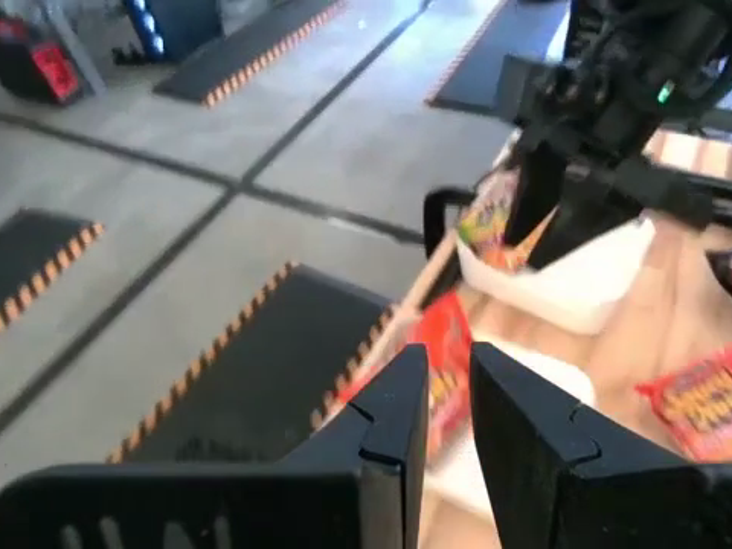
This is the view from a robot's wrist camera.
What's the distance to the spot at <17, 250> from the camera position (cm)? Format: JSON
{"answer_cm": 218}
What's the camera's distance to the spot at <328, 131> (cm)? Format: JSON
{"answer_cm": 248}
Could you estimate how far the spot at <87, 319> is from the camera (cm)? Format: JSON
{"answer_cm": 185}
Depth estimate for the spot at <278, 214>, please. Report lengths in cm. Format: JSON
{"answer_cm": 210}
Out of the spot at <715, 25> and the spot at <116, 238>, which is closer in? Format: JSON
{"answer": "spot at <715, 25>"}
What's the camera depth reading for the spot at <490, 398> (cm)? Format: JSON
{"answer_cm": 8}
